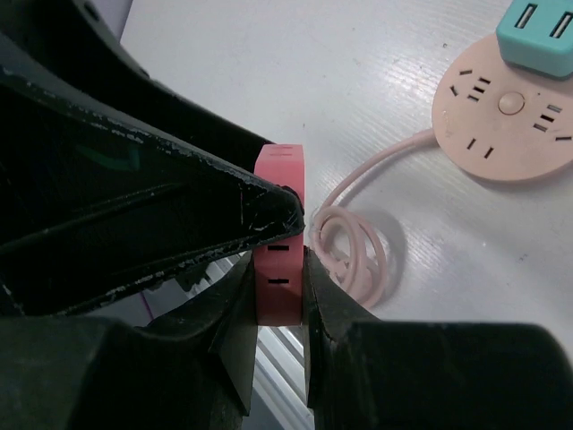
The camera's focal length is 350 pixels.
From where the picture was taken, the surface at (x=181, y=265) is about 103 millimetres away.
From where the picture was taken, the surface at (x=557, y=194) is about 234 millimetres away.
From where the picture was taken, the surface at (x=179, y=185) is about 99 millimetres away.
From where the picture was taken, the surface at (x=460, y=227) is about 269 millimetres away.
